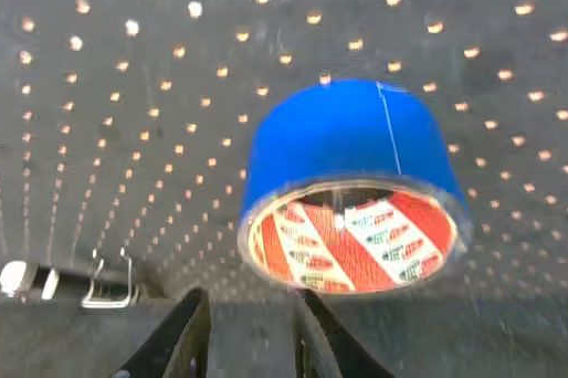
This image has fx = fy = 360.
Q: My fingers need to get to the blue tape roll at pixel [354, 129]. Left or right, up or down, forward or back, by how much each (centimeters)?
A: right 3.4 centimetres, up 3.2 centimetres, forward 4.2 centimetres
